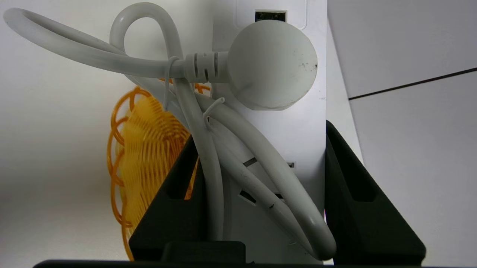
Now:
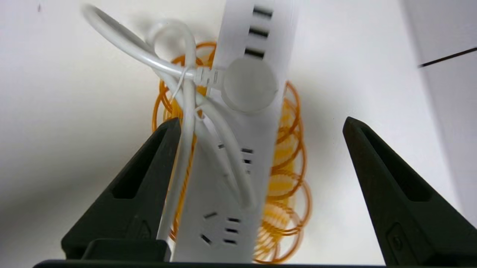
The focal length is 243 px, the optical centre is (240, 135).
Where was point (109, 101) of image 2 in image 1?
[84, 111]
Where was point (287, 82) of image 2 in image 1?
hidden
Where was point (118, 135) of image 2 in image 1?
[91, 146]
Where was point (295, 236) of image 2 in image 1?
hidden
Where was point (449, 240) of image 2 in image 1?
on the gripper
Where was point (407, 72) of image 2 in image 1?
[343, 105]
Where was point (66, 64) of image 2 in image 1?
[41, 71]
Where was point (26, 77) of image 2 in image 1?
out of view
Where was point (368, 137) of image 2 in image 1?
on the gripper
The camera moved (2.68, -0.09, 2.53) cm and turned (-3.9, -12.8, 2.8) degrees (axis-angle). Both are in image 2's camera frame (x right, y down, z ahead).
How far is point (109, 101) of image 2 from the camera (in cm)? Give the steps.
Match in image 1: (84, 111)
Lens distortion: small
Corrected for the turn = (84, 111) rotated by (3.9, 12.8, -2.8) degrees = (150, 103)
Disparity in x = 150 - 109 = 41 px
Pixels from centre = 150 - 240 = -90 px
Depth = (focal length * move right - pixels from centre * move ahead) / disparity = (243 * 2.68 - (-90) * 2.53) / 41 = (651.24 - (-227.7)) / 41 = 878.94 / 41 = 21.4 cm
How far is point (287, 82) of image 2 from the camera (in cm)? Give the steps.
Match in image 1: hidden, so can't triangulate
Depth by eye ≈ 26.9 cm
